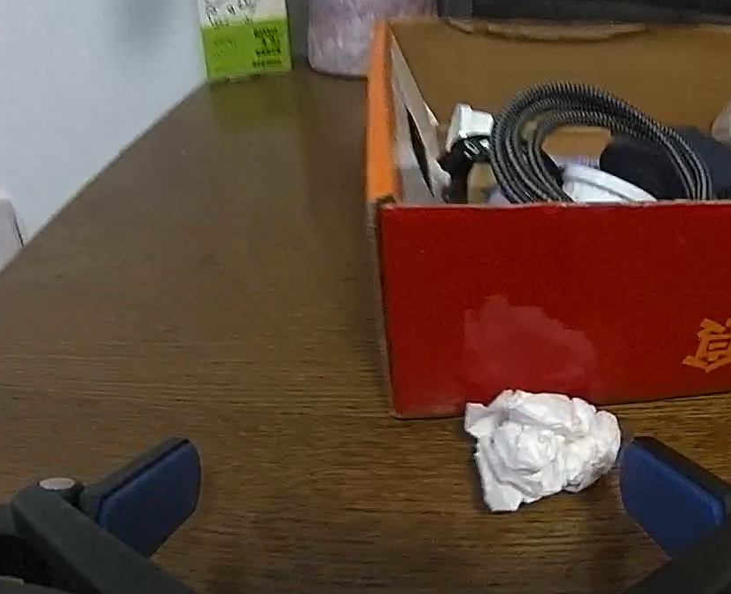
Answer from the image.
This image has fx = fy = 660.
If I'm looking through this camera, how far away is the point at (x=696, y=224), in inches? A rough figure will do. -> 6 in
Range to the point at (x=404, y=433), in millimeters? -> 191 mm
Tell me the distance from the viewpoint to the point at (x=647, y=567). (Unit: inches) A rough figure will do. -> 6 in
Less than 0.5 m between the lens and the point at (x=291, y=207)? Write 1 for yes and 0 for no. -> 1
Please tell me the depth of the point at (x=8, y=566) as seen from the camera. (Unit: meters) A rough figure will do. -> 0.09 m
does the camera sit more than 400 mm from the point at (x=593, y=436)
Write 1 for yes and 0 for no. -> 0
